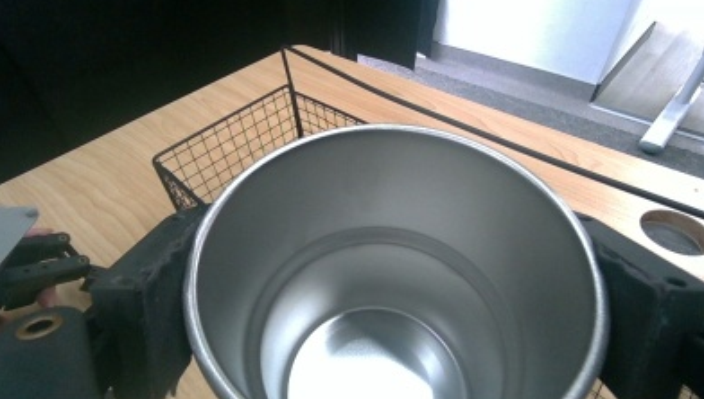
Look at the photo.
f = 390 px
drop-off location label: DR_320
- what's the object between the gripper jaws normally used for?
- Holding drinks or other contents
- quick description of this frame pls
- A wrist-camera view of a gripper holding an open shiny metal cup over a wood-look table, with a black wire basket behind it.
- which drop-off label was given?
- DR_320
- Which is closer to the camera if you compare the steel cup at pixel (392, 275) and the spot at pixel (519, 9)?
- The steel cup at pixel (392, 275)
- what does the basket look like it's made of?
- It looks like black metal wire.
